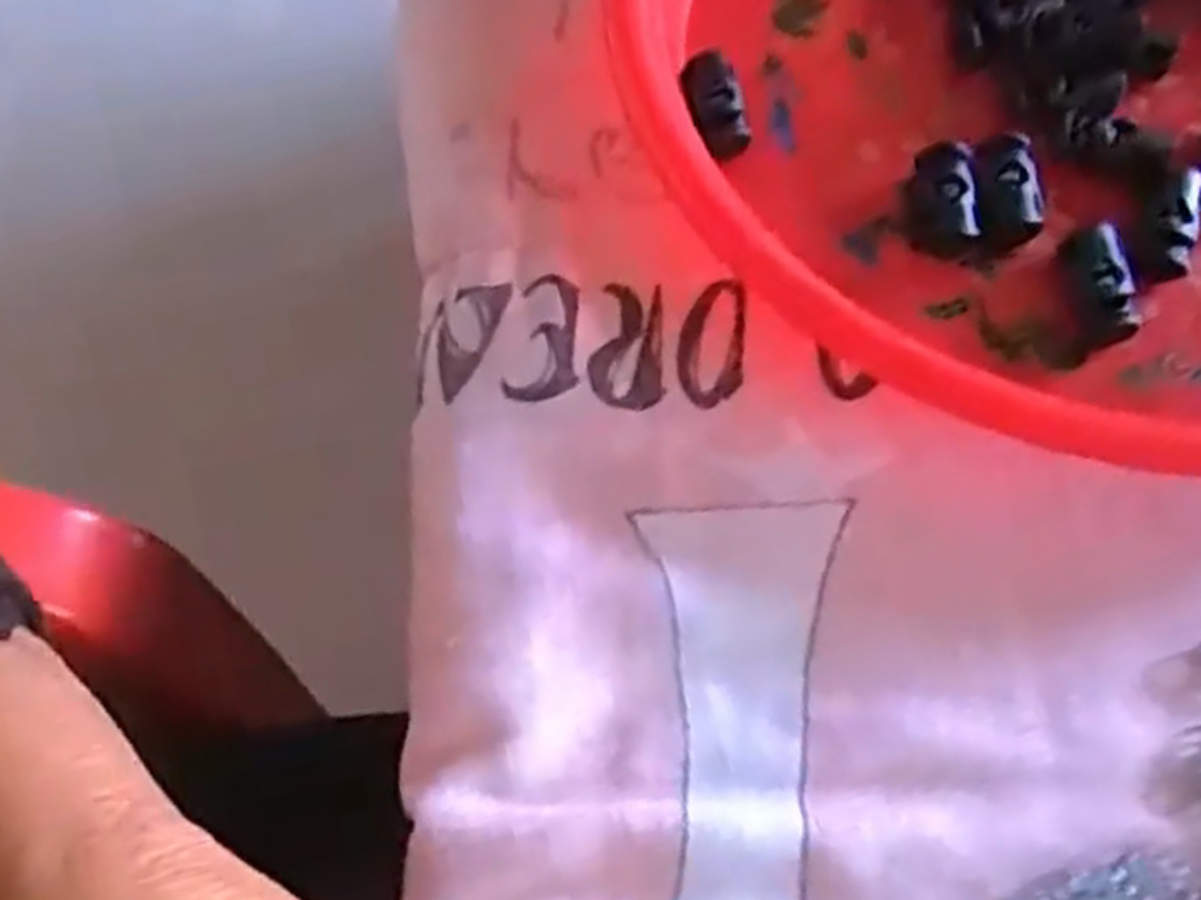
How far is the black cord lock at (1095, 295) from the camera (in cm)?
29.0
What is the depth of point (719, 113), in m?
0.305
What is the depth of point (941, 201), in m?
0.294
